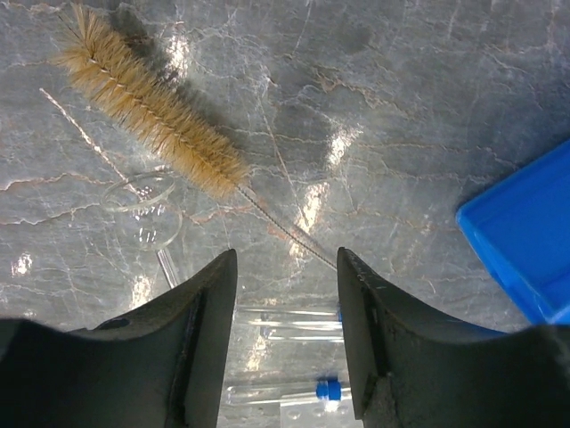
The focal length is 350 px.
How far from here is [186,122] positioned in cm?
14.8

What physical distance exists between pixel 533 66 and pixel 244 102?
13.6 centimetres

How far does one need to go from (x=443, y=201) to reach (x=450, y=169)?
0.02 m

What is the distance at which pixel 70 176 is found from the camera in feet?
0.58

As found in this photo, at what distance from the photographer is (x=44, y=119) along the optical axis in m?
0.16

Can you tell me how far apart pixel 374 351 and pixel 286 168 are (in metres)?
0.11

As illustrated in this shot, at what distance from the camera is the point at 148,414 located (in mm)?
63

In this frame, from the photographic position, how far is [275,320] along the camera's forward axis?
0.23 metres

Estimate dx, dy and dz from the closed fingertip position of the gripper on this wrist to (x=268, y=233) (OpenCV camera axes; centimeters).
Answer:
(-1.0, -0.9, 4.8)

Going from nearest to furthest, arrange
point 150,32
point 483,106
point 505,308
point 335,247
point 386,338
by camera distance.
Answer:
1. point 386,338
2. point 150,32
3. point 483,106
4. point 335,247
5. point 505,308

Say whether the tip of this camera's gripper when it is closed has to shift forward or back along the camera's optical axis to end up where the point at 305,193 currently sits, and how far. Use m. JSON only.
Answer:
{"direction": "forward", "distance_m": 0.037}

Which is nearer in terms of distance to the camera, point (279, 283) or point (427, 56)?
point (427, 56)

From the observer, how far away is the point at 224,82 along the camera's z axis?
0.16 m

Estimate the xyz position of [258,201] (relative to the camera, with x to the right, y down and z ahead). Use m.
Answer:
(-0.017, -0.008, 0.188)

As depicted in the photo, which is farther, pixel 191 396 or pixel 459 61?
pixel 459 61

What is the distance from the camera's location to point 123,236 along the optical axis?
0.639ft

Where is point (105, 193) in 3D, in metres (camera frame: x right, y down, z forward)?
(-0.097, -0.012, 0.182)

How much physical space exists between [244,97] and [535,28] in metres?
0.13

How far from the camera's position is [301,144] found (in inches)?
6.86

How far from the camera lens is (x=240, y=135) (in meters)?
0.17

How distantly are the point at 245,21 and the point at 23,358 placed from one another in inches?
5.88

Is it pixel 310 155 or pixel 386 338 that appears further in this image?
pixel 310 155

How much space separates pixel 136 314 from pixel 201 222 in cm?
11.2

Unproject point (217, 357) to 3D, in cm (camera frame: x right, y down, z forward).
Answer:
(-2.3, 4.5, 11.1)

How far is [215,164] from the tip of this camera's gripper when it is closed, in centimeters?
5.3

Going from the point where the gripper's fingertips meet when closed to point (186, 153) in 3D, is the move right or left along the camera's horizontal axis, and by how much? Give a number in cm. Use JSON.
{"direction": "left", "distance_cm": 4.4}

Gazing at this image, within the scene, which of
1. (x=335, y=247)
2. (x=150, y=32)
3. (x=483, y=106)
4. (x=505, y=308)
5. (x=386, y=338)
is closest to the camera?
(x=386, y=338)
